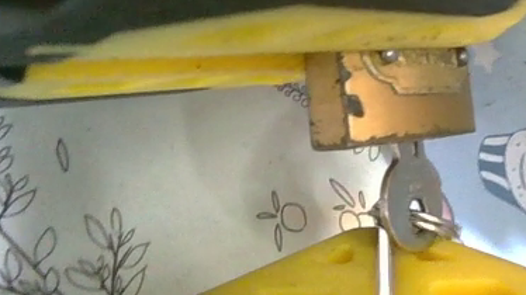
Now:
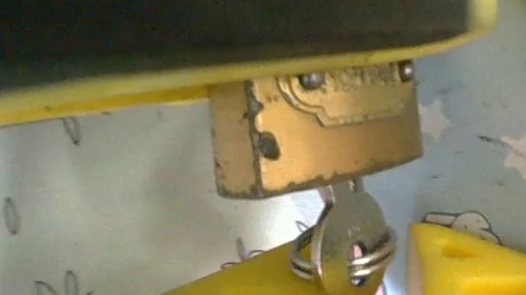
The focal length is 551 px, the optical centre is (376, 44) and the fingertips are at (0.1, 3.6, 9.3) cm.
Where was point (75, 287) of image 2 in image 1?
[120, 223]
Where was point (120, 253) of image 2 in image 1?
[163, 195]
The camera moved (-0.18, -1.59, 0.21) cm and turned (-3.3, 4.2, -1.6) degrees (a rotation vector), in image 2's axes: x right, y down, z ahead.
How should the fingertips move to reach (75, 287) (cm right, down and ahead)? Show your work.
Match in image 1: (120, 223)
Lens distortion: small
With the camera's turn undone = (120, 223) rotated by (3.3, -4.2, 1.6) degrees = (69, 187)
Shift in y = 187 − 287 = -100 px
Pixels from centre = 187 − 44 = 143 px
Depth = (focal length × move down − pixels from centre × move ahead) / shift = (551 × (-1.59) − 143 × 0.21) / (-100) = (-876.09 − 30.03) / (-100) = -906.12 / (-100) = 9.1 cm
Right of the camera = (x − centre x) × depth / focal length = (75 − 376) × 9.1 / 551 = -5.0 cm
Down from the camera = (y − centre y) × depth / focal length = (287 − 44) × 9.1 / 551 = 4.0 cm
Offset = (right, down, depth) − fingertips = (-5.0, 4.0, 9.1) − (0.1, 3.6, 9.3) = (-5.1, 0.4, -0.2) cm
Between the fingers? no
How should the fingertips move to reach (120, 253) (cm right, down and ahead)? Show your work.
Match in image 1: (163, 195)
Lens distortion: small
With the camera's turn undone = (163, 195) rotated by (3.3, -4.2, 1.6) degrees = (115, 159)
Shift in y = 159 − 253 = -94 px
Pixels from centre = 159 − 44 = 115 px
Depth = (focal length × move down − pixels from centre × move ahead) / shift = (551 × (-1.59) − 115 × 0.21) / (-94) = (-876.09 − 24.15) / (-94) = -900.24 / (-94) = 9.6 cm
Right of the camera = (x − centre x) × depth / focal length = (120 − 376) × 9.6 / 551 = -4.5 cm
Down from the camera = (y − centre y) × depth / focal length = (253 − 44) × 9.6 / 551 = 3.6 cm
Offset = (right, down, depth) − fingertips = (-4.5, 3.6, 9.6) − (0.1, 3.6, 9.3) = (-4.6, 0.0, 0.3) cm
Between the fingers? maybe
